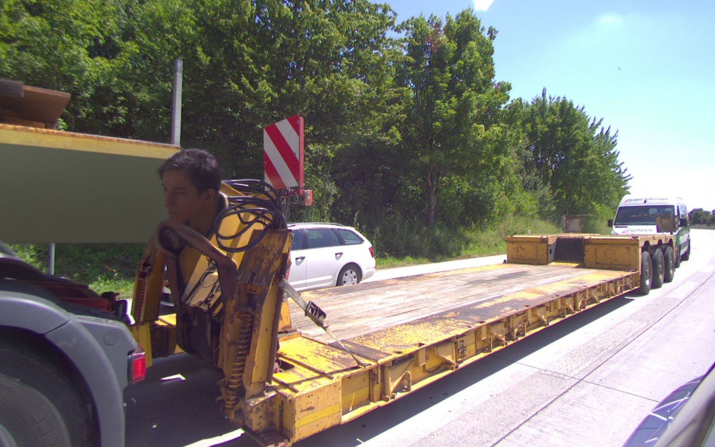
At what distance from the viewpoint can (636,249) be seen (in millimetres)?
8136

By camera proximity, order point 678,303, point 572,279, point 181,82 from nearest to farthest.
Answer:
point 181,82 → point 572,279 → point 678,303

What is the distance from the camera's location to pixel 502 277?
22.1 feet

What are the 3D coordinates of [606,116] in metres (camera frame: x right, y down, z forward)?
(24.73, -10.28, 40.30)

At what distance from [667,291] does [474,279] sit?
5.07 metres

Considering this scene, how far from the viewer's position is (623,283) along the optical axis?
715 cm

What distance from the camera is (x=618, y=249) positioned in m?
8.34

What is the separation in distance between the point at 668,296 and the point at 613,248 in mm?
1258

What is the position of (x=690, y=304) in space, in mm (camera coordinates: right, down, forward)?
(5905, 1386, 7296)

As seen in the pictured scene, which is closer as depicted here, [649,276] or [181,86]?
[181,86]

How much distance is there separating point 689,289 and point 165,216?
10804mm

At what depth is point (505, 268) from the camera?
822 centimetres

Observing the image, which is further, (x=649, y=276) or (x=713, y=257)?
(x=713, y=257)

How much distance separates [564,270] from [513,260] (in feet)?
7.38

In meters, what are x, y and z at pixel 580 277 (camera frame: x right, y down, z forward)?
(3.66, 0.86, 6.68)

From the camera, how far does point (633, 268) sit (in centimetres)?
782

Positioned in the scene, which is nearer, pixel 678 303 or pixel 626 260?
pixel 678 303

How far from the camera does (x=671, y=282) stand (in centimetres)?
999

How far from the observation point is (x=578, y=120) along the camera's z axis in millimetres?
35124

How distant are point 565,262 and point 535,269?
1.73 metres

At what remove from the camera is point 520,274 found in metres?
7.10

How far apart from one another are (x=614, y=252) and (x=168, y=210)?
9017mm

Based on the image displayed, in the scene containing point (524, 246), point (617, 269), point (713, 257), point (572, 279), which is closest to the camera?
point (572, 279)
